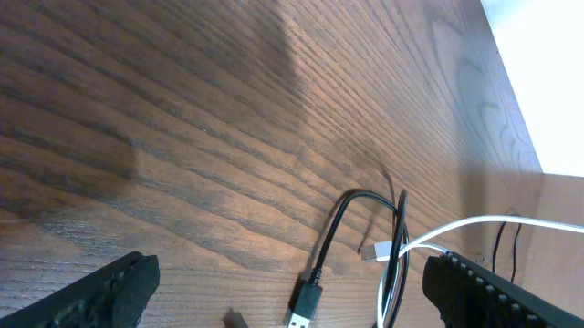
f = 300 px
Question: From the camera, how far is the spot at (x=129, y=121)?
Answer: 11.7cm

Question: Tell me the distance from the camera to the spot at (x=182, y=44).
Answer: 12.8cm

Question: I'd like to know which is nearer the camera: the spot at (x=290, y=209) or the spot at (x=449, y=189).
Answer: the spot at (x=290, y=209)

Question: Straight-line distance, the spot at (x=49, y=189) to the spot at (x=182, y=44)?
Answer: 7.6cm

